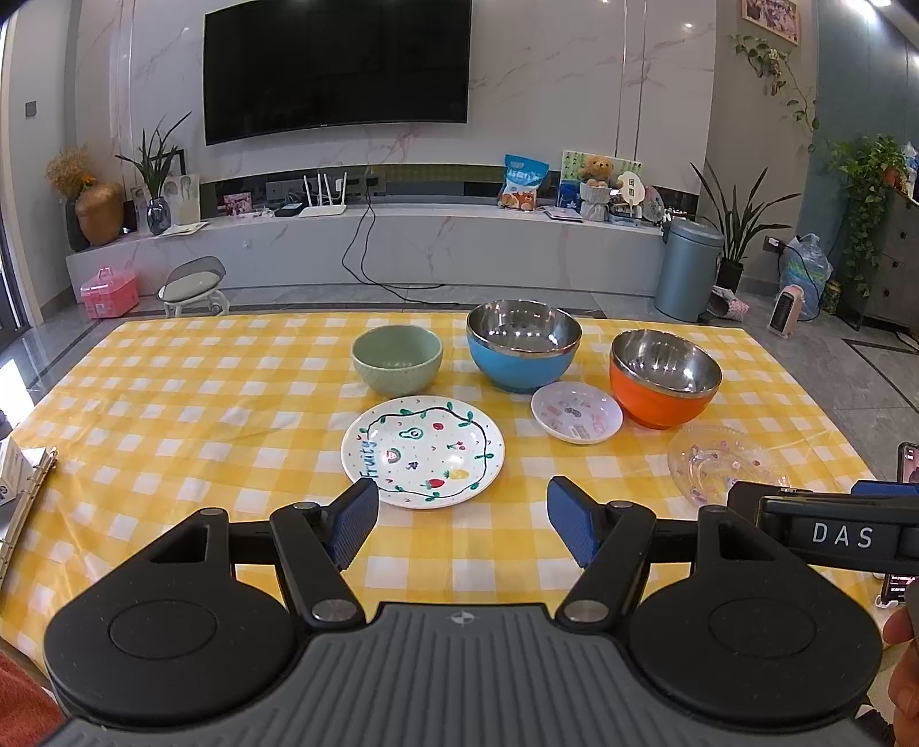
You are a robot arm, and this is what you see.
How wide should I open the fingers to get around the blue steel-lined bowl?
Answer:
About 108 mm, judging by the image.
Depth to the yellow checked tablecloth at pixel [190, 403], please.
Answer:
Maybe 412 mm.
Tell me the distance between the camera and the blue steel-lined bowl.
Answer:
Roughly 395 mm from the viewpoint.
Which object has the greater depth, the white fruit-painted plate or the small white dish?
Answer:
The more distant is the small white dish.
Measure the width of the white fruit-painted plate from the image.
Answer:
I'd say 141 mm.
